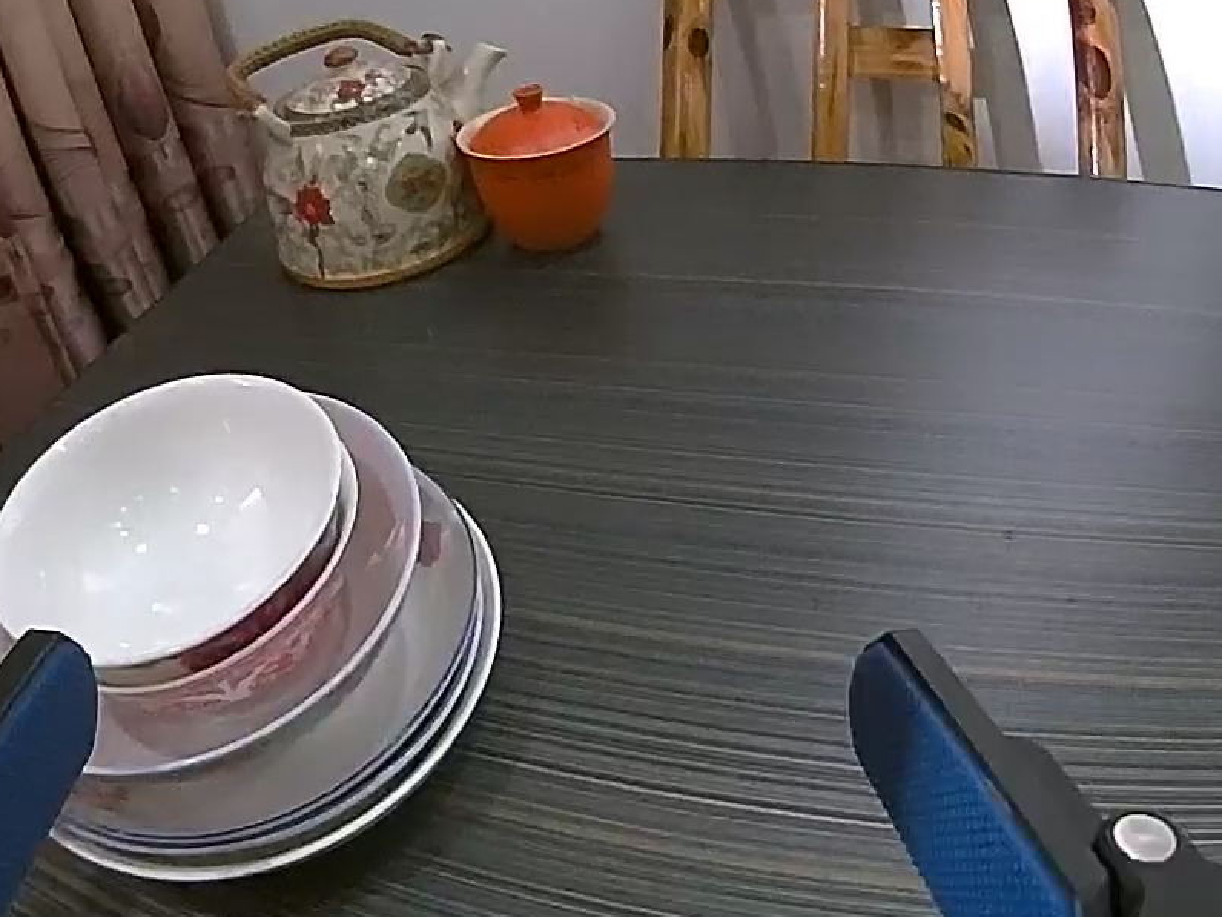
Operator: In the robot's view, is the orange cup narrower than 20 cm? Answer yes or no.
Robot: yes
Operator: The flowered teapot stays put while the white bowl seen at (181,503) is moved to it. Is that move closer to the camera or farther from the camera?
Robot: farther
Operator: The flowered teapot stays put; if you carried the white bowl seen at (181,503) there, would you move it right or left across the image?
Robot: right
